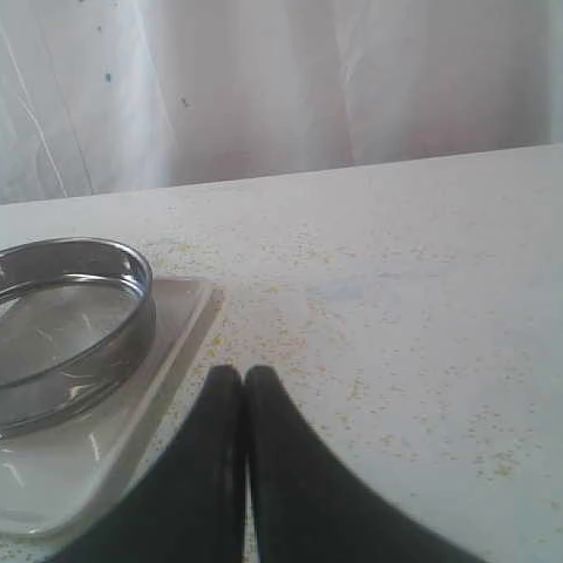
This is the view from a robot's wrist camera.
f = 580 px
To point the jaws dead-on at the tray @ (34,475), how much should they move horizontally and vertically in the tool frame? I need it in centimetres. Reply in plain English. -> To center the tray @ (34,475) on the tool axis, the gripper moves 12.0 cm to the left and 17.7 cm down.
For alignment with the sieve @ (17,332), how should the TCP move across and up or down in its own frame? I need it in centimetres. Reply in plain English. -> Go 18.3 cm to the left and 16.2 cm down.
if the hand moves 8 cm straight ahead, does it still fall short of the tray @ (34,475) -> yes
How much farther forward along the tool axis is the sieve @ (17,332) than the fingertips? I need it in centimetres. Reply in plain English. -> 35.1 cm from the fingertips.
